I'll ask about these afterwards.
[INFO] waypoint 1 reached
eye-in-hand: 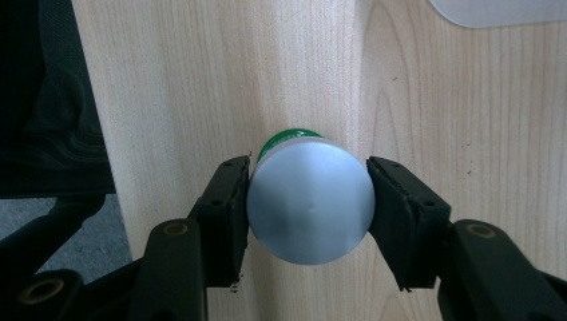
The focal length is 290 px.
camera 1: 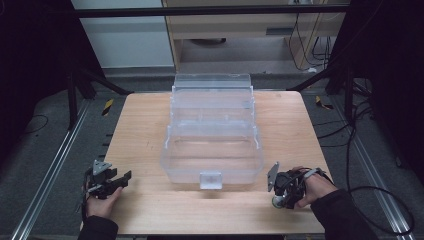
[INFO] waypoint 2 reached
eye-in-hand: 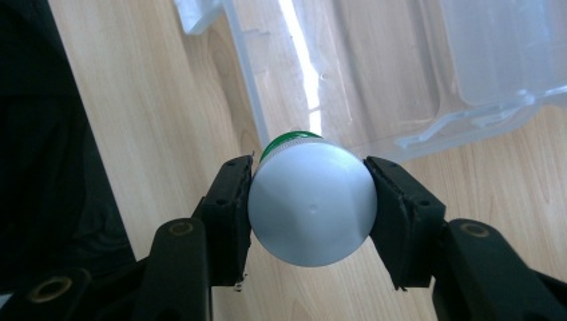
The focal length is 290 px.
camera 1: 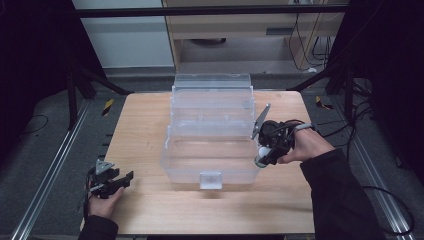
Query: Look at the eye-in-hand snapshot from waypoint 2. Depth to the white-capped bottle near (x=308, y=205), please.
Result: Around 3.4 in.
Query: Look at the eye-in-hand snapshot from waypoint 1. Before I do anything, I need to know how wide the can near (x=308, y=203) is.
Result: About 1.6 in, judging by the image.
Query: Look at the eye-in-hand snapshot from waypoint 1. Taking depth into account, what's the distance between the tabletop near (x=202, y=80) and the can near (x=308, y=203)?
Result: I get 3.2 in.
